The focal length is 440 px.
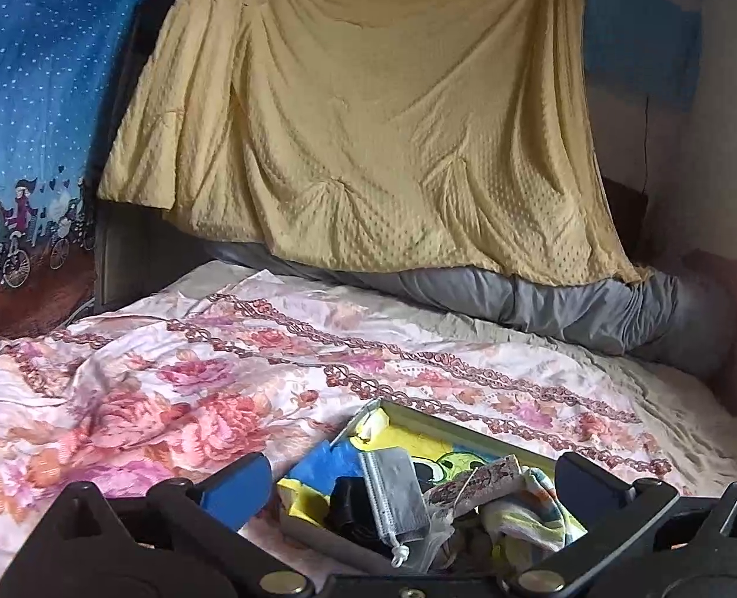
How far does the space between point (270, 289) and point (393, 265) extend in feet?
1.04

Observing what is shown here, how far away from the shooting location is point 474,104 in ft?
4.38

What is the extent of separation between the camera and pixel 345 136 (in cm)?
125.6

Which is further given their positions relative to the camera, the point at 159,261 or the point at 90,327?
the point at 159,261

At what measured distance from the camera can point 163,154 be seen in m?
1.08

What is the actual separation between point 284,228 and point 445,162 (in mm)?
525

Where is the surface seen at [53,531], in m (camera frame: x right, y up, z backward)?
(-0.068, -0.045, -0.065)

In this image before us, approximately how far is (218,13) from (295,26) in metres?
0.26

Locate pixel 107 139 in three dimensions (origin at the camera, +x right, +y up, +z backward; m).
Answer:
(-0.790, 0.499, -1.101)

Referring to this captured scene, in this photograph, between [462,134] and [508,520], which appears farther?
[462,134]

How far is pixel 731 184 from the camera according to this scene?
3.700 ft

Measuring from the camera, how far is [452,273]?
3.626 ft

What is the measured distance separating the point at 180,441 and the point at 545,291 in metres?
0.95

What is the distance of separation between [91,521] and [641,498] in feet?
0.39

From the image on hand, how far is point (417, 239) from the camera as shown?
3.716 feet

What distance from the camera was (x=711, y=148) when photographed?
4.152 feet

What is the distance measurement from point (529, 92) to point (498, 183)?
1.379ft

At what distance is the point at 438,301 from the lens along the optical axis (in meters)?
1.12

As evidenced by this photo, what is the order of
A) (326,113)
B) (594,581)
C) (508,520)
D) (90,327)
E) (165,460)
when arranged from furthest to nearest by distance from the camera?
1. (326,113)
2. (90,327)
3. (165,460)
4. (508,520)
5. (594,581)

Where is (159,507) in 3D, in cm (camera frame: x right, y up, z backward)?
(-4.6, -4.2, -7.9)

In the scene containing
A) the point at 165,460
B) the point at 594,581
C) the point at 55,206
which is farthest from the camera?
the point at 55,206

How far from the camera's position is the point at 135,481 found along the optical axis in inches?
14.25

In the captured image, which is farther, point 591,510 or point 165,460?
point 165,460
